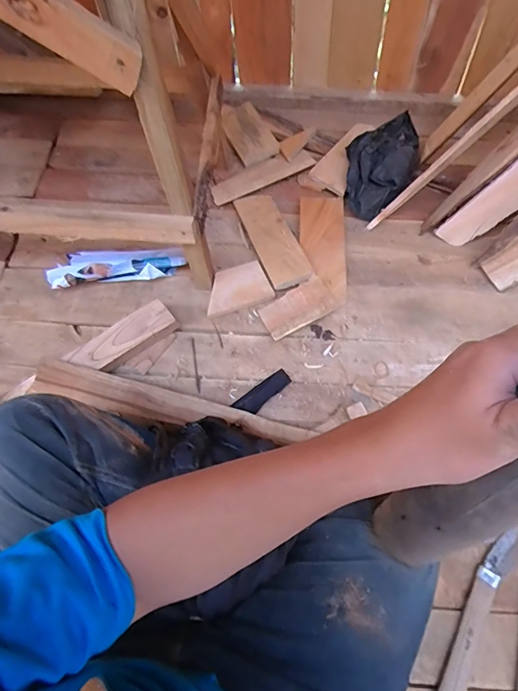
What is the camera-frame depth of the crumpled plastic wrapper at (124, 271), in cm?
84.1
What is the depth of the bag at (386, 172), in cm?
92.8
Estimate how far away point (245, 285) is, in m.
0.834
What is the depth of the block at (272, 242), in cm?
87.8
